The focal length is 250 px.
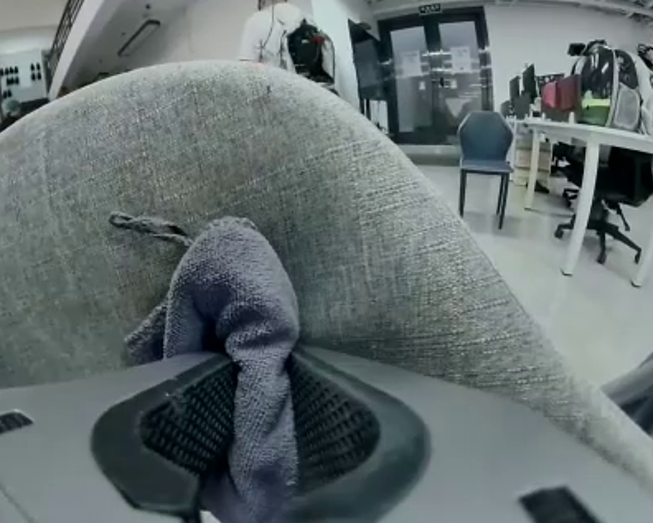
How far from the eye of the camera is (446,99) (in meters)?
3.945

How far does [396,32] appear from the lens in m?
3.599

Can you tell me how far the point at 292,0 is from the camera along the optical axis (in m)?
1.774

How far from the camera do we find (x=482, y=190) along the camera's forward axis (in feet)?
8.857

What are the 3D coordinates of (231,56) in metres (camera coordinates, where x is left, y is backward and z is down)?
(1.078, -2.347, -2.565)

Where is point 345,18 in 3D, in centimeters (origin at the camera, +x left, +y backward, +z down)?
(-42.7, -238.6, -304.3)

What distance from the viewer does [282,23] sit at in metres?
1.055

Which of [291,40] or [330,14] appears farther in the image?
[330,14]

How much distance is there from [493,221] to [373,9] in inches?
163.64

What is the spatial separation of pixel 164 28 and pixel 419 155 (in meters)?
5.074

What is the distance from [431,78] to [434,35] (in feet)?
2.623

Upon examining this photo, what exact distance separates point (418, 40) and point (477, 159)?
3523 mm

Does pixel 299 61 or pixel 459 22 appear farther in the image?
pixel 459 22

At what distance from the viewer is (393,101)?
4367 millimetres

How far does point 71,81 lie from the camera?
97.36 inches

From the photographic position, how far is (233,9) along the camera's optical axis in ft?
6.525

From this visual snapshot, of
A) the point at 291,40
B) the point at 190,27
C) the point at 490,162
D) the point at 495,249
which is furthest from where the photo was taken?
the point at 190,27

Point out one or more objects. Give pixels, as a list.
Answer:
- blue-grey cloth (236, 334)
